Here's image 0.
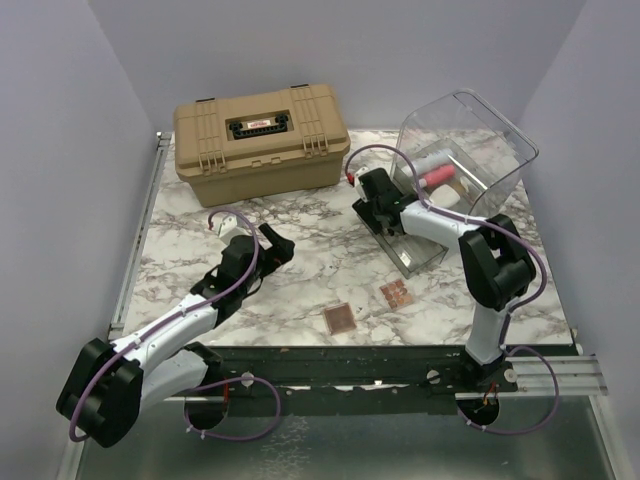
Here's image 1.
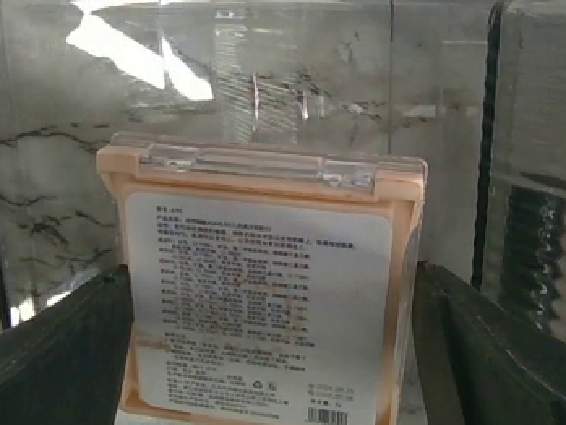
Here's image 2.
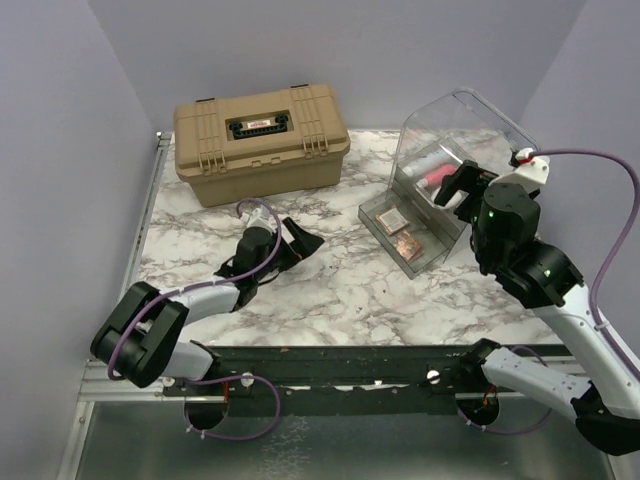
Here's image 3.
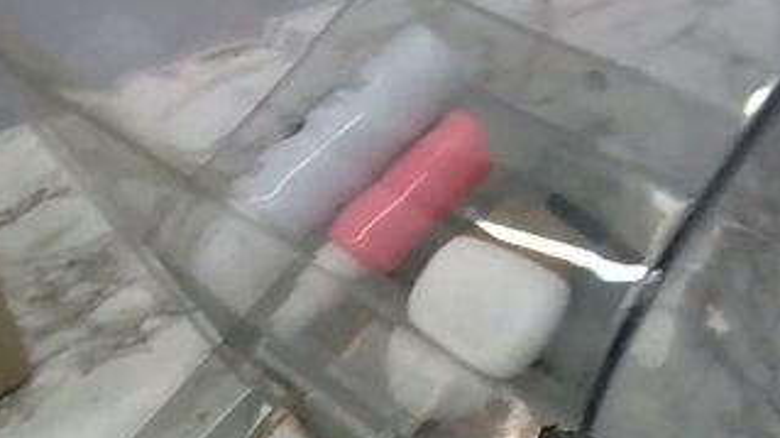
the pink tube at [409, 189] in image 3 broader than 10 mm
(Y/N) Y
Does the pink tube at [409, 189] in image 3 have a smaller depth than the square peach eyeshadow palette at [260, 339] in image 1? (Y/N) N
